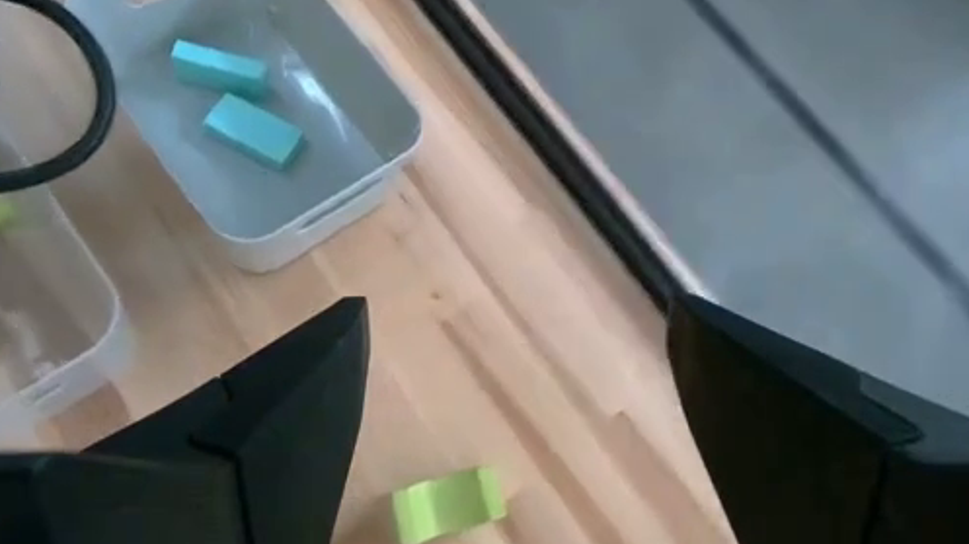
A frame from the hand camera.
Prompt: If we keep only the pixel columns to the right of the small cyan block @ 240,121's center, is the lime green bar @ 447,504's center kept?
Options: yes | no
Response: yes

Prompt: Where should a robot be, left or right of the small cyan block @ 240,121, to push it away from the side edge of the picture it's nearest?
Options: left | right
Response: left

